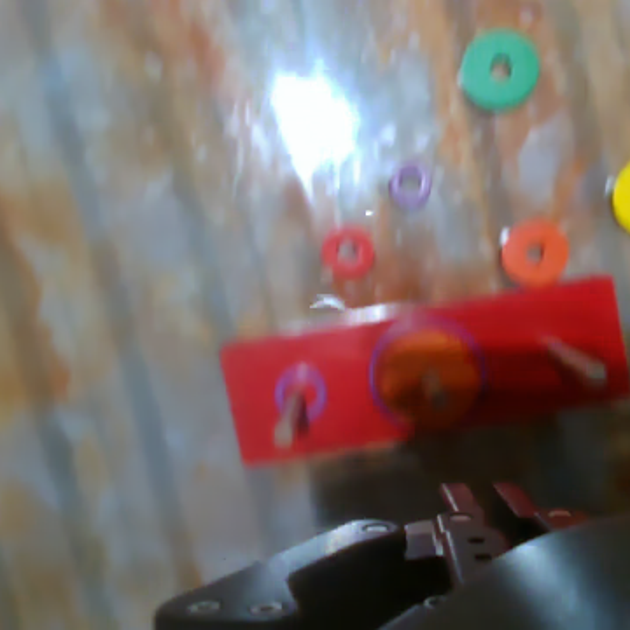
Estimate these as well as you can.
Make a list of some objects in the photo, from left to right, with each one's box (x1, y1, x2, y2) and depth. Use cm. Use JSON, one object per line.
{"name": "red peg board", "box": [220, 278, 630, 466], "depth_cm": 35.9}
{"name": "purple ring", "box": [275, 364, 327, 420], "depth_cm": 36.4}
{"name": "red ring", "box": [320, 228, 374, 280], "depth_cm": 35.9}
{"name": "orange ring", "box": [371, 327, 483, 430], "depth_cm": 36.1}
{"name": "purple ring", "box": [388, 163, 432, 210], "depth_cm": 35.6}
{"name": "green ring", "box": [460, 30, 541, 110], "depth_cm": 34.8}
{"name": "orange ring", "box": [500, 219, 569, 287], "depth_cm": 35.8}

